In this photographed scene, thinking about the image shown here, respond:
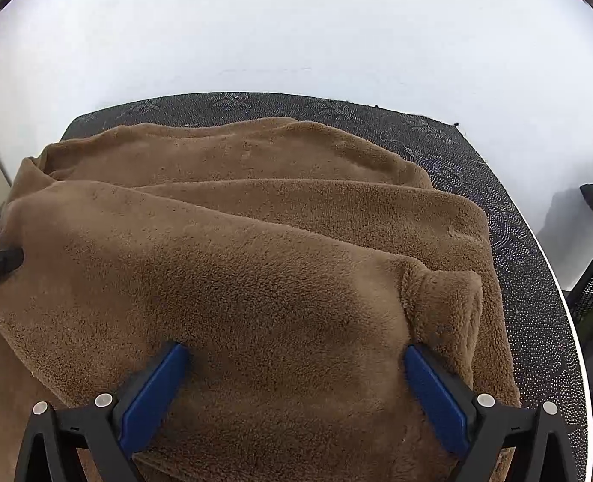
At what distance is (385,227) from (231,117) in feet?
0.84

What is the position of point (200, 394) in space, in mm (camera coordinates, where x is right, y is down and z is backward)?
(-37, 57, -83)

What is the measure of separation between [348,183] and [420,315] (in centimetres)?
9.1

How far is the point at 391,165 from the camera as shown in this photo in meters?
0.20

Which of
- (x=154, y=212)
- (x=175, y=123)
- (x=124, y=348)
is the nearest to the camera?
(x=124, y=348)

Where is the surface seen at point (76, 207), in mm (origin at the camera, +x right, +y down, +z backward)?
(-142, -26, -126)

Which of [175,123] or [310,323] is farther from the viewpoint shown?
[175,123]

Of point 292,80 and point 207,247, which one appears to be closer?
point 207,247

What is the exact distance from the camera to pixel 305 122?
0.788ft

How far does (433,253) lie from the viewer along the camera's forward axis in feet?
0.43

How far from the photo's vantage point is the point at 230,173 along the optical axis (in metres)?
0.20

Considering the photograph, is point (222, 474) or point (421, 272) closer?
point (222, 474)

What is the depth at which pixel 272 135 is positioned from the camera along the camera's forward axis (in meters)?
0.24

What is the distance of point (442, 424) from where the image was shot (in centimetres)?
5.8

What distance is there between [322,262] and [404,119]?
361 mm

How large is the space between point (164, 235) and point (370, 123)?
0.31 meters

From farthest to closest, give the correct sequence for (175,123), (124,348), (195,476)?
(175,123) > (124,348) > (195,476)

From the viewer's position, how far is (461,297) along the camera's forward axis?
0.285 ft

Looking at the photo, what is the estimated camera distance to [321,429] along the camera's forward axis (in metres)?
0.08

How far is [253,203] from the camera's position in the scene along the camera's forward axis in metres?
0.15

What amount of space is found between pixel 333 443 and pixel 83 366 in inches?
4.31

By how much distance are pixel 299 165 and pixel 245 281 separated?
13.2cm

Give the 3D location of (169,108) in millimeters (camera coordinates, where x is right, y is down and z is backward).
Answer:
(-193, -209, -337)
